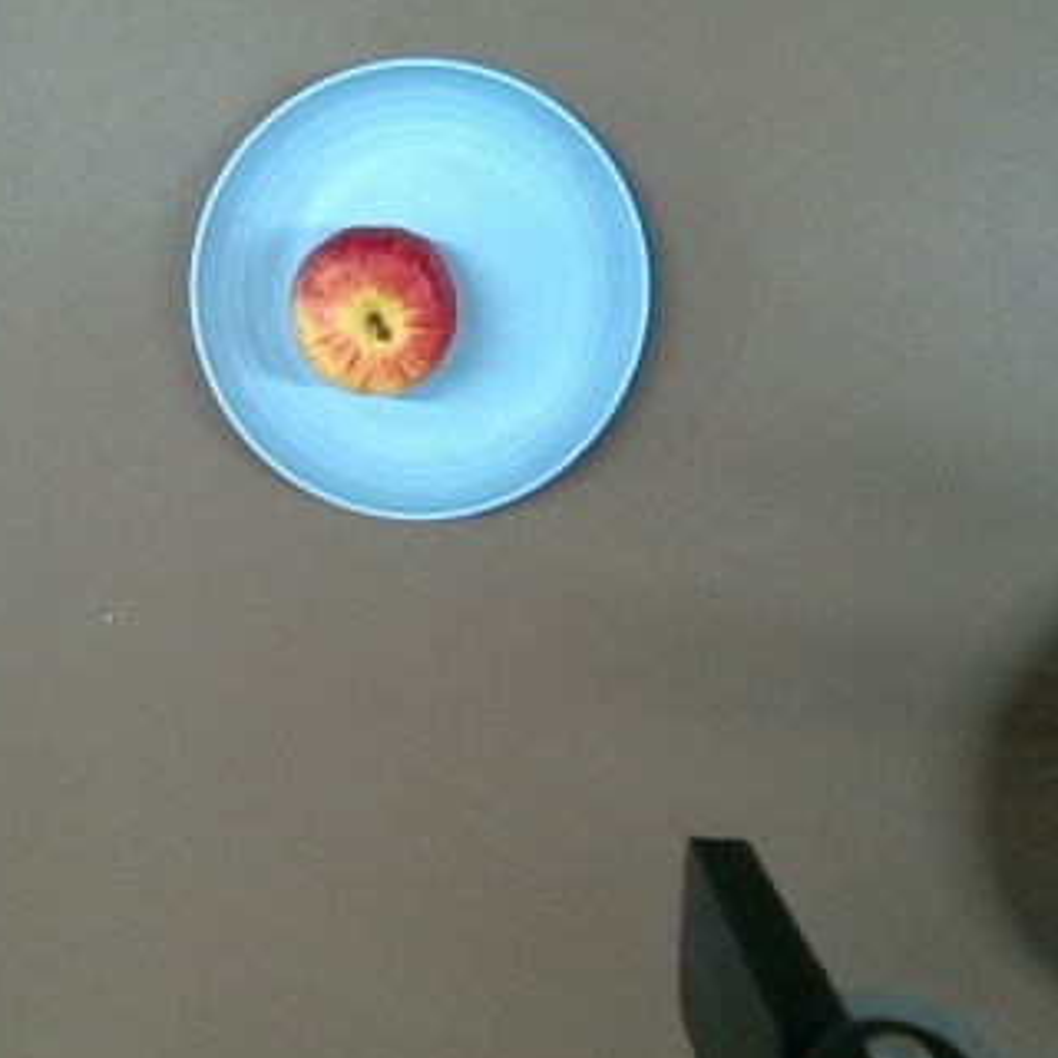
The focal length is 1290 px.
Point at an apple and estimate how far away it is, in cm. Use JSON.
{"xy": [371, 299], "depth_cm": 51.4}
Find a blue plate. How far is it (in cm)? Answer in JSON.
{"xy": [454, 150], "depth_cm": 56.0}
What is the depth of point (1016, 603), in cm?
57.6
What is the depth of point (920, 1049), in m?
0.104
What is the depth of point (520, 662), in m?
0.597
